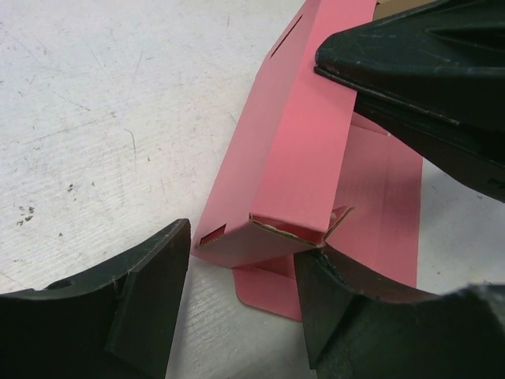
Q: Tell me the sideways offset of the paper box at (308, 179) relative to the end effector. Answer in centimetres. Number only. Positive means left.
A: -2.3
